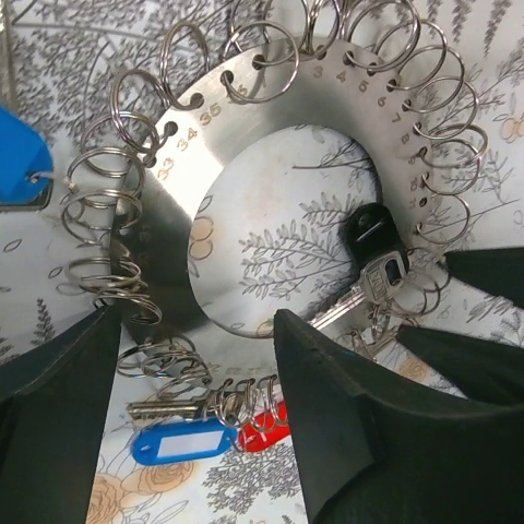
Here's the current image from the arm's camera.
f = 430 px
If the black-headed key at pixel column 372, row 234 and the red tag at pixel column 270, row 428 swapped places, which one would move rightward in the picture, the black-headed key at pixel column 372, row 234 or the red tag at pixel column 270, row 428?
The red tag.
Which sideways nudge to the red tag at pixel column 270, row 428 is the risky one with the black-headed key at pixel column 372, row 234 nearby, left or right from the camera's view?
Right.
If the right half of the photo were blacked out, could you still see the small blue tag at pixel column 174, row 445?
Yes.
